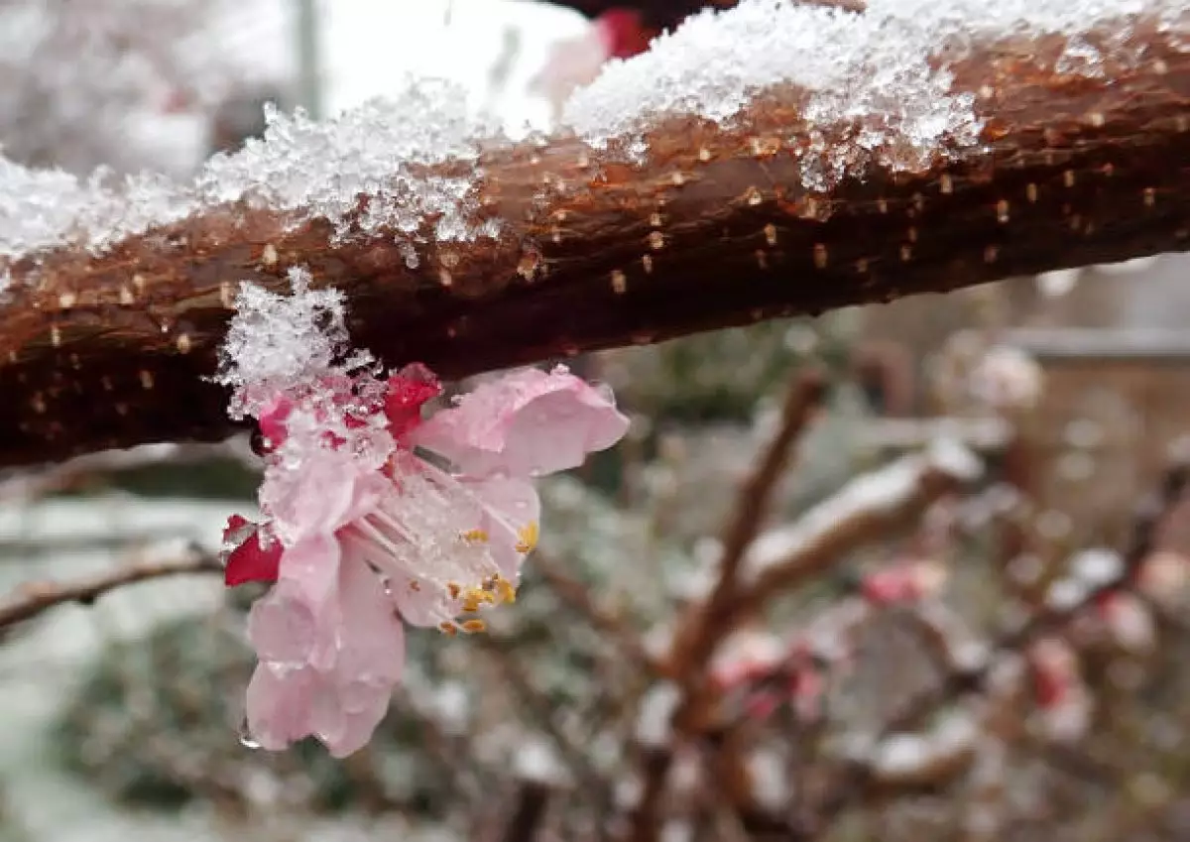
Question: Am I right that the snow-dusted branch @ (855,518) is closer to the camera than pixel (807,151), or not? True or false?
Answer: False

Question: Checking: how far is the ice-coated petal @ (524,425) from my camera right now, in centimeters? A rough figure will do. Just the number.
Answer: 10

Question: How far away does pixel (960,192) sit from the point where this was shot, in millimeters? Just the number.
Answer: 91

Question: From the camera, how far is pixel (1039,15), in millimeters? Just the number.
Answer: 91

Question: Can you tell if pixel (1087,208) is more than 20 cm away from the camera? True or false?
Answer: False

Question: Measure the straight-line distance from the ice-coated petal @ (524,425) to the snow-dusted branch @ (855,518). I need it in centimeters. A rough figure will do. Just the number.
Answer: 17

